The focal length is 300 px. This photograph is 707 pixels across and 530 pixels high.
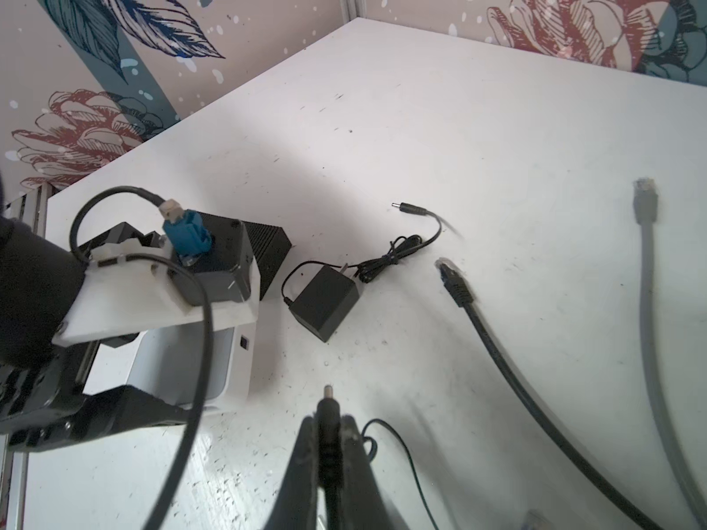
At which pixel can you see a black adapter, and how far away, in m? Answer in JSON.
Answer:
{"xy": [324, 298], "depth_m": 0.240}

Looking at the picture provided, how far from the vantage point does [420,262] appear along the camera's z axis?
0.272 m

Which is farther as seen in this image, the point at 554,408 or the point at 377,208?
the point at 377,208

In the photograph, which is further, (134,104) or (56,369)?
(134,104)

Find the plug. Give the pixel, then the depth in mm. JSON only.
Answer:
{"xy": [327, 403], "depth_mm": 99}

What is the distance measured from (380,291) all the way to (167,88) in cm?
60.4

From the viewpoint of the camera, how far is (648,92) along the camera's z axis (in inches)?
13.40

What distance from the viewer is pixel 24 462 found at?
0.766 feet

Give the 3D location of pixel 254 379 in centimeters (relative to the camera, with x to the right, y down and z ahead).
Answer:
(-8.1, 8.7, 23.9)

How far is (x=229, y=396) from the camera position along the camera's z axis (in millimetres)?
194

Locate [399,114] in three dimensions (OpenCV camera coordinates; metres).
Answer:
(0.061, -0.193, 0.411)

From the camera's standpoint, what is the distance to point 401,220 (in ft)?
0.996

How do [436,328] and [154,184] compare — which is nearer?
[436,328]

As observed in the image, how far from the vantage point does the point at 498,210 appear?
29.0 centimetres

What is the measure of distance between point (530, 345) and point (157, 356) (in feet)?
0.898

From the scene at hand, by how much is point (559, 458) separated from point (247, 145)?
47.1cm

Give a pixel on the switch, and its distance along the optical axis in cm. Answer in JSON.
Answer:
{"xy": [236, 362], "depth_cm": 20.4}

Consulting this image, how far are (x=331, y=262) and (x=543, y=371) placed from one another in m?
0.181

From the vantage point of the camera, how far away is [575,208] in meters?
0.275

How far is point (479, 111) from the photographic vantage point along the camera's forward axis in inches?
14.90
